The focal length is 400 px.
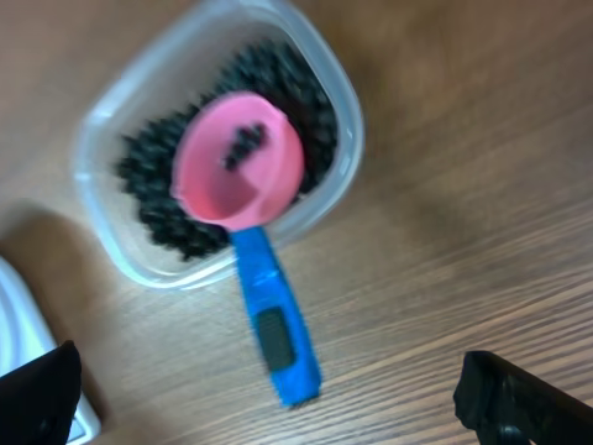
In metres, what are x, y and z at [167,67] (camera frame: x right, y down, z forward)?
(-0.069, -0.083, 0.210)

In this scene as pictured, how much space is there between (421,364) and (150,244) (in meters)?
0.185

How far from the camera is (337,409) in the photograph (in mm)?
278

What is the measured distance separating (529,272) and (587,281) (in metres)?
0.027

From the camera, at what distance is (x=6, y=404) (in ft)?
0.220

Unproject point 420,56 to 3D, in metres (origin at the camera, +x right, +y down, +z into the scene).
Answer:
(0.071, -0.095, 0.233)

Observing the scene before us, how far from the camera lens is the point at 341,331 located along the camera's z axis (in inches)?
10.61

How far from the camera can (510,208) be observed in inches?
9.01

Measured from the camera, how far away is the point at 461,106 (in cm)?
23.0

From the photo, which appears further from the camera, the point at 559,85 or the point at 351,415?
the point at 351,415

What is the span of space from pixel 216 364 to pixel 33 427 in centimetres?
23.8

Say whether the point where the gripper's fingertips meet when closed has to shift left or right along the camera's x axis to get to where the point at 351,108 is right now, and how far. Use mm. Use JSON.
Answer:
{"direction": "right", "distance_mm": 30}

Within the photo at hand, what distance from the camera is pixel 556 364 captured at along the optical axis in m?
0.232

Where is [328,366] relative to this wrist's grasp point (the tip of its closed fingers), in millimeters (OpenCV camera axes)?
(27, 64, 182)

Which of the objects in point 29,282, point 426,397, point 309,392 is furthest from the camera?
point 29,282

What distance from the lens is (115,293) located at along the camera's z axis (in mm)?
329

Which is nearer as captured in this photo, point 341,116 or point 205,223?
point 341,116

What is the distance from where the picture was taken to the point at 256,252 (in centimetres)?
18.9

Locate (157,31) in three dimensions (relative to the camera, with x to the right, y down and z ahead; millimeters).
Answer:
(-101, -139, 285)

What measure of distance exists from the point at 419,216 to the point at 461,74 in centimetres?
8.3

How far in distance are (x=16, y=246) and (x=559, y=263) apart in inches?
16.85

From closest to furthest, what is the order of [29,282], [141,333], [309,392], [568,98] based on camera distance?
1. [309,392]
2. [568,98]
3. [141,333]
4. [29,282]

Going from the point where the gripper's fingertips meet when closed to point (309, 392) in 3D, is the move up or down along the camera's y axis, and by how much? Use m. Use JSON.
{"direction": "down", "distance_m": 0.034}

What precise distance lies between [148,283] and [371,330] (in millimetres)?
142

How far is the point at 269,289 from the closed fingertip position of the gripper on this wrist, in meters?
0.086

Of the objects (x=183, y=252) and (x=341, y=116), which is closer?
(x=341, y=116)

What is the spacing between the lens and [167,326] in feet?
1.036
